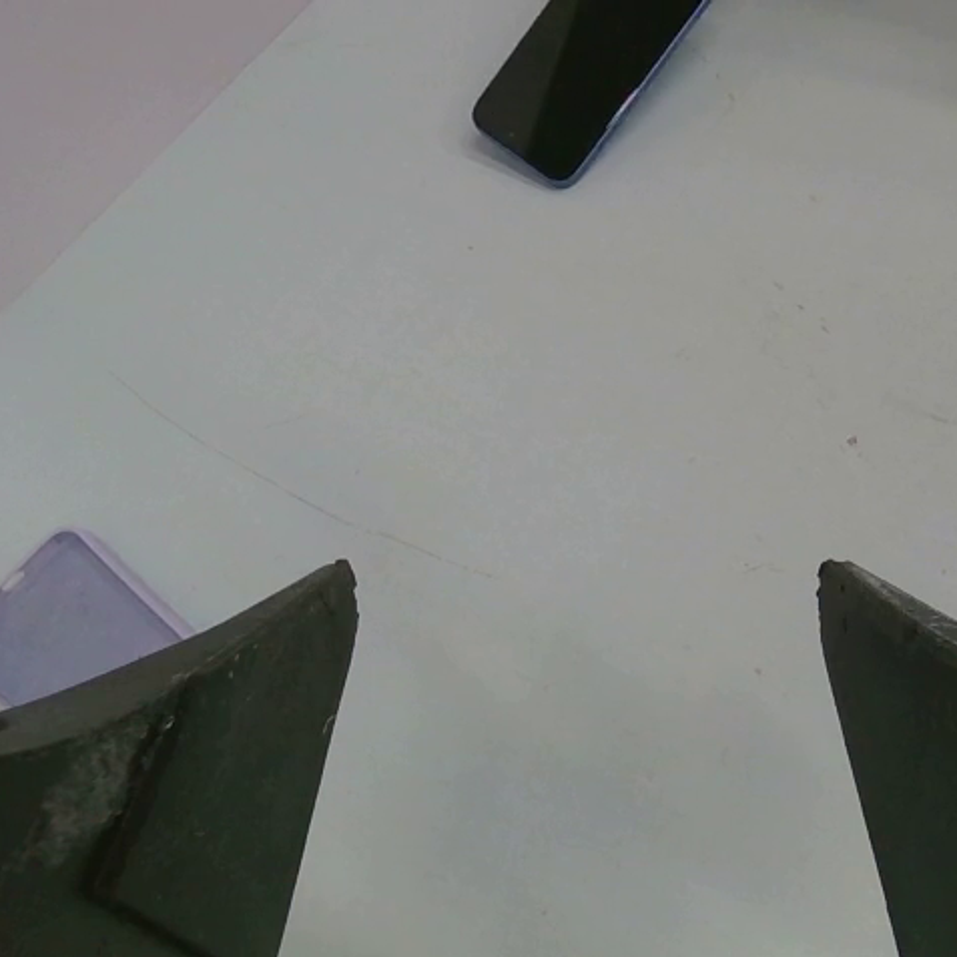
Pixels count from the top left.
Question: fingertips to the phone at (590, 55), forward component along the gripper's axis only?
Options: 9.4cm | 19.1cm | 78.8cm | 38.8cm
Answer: 38.8cm

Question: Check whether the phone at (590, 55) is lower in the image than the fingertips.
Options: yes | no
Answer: no

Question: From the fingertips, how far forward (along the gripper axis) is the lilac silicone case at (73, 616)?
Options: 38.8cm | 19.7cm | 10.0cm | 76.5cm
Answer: 10.0cm

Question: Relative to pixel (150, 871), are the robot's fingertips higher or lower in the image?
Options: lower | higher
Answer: higher

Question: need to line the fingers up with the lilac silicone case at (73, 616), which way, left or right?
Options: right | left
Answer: left

